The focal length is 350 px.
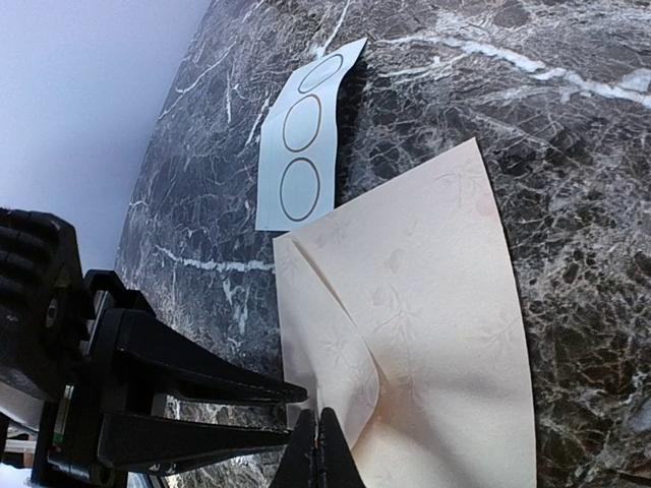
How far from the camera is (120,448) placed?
0.302ft

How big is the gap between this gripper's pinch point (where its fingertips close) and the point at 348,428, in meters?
0.038

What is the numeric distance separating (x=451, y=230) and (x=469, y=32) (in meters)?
0.087

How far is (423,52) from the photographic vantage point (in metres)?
0.136

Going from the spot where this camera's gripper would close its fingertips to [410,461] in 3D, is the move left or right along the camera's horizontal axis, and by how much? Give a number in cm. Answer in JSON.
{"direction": "right", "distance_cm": 3.2}

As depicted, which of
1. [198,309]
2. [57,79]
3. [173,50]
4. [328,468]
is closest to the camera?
[328,468]

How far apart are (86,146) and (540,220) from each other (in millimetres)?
665

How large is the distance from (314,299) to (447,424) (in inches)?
3.11

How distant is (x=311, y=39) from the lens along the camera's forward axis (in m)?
0.212

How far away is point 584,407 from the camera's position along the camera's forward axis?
0.067m

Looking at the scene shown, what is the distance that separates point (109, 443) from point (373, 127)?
0.165 metres

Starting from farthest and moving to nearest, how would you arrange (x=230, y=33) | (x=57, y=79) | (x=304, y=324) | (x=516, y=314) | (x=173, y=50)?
(x=173, y=50)
(x=57, y=79)
(x=230, y=33)
(x=304, y=324)
(x=516, y=314)

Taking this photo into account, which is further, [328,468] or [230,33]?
[230,33]

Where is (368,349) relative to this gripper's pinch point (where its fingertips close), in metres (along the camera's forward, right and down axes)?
(0.033, 0.019, -0.013)

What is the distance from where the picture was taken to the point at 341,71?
0.165 meters

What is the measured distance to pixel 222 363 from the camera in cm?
12.4

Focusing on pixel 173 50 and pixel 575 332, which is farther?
pixel 173 50

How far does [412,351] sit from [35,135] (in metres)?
0.673

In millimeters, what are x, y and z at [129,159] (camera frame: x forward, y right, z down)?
(564, -342, -157)

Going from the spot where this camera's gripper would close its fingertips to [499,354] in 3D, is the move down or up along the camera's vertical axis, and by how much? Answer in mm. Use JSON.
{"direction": "up", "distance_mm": 20}

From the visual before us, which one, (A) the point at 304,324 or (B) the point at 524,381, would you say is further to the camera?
(A) the point at 304,324

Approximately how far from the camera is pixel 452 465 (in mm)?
90

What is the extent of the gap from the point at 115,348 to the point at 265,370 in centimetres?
8.0

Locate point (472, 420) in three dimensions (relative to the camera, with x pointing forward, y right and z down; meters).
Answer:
(0.090, 0.048, 0.054)

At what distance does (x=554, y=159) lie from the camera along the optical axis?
8.8 centimetres

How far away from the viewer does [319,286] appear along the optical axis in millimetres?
153

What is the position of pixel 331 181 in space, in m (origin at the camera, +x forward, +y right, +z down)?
(0.158, 0.007, -0.029)
